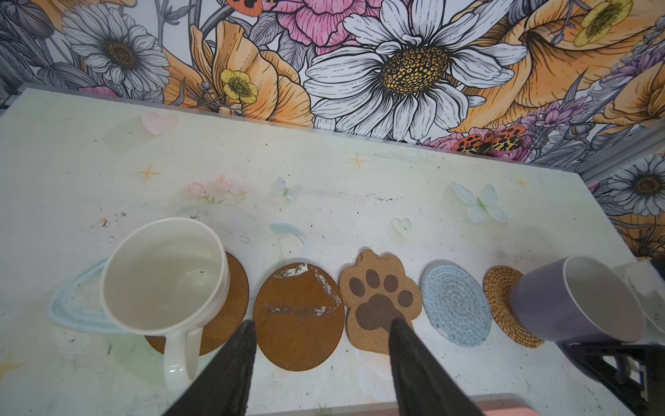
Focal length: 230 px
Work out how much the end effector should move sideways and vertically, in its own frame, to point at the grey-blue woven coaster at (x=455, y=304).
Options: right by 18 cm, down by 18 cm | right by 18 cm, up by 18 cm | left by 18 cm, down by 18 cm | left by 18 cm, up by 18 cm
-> right by 18 cm, down by 18 cm
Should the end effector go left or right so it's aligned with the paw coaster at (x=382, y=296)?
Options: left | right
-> right
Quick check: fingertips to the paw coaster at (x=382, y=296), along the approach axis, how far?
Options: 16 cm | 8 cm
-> 16 cm
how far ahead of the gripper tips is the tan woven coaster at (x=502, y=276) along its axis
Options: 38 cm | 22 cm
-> 22 cm
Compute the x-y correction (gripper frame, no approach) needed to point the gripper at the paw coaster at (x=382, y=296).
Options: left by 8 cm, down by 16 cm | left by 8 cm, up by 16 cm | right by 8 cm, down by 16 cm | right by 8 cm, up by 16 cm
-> right by 8 cm, down by 16 cm
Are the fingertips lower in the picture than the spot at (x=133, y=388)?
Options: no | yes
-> no
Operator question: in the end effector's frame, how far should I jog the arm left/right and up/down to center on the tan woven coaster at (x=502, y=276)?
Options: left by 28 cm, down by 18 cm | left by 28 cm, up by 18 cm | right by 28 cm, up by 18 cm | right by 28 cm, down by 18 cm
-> right by 28 cm, down by 18 cm
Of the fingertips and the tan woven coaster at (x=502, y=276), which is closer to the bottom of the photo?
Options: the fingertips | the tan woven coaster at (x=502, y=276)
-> the fingertips
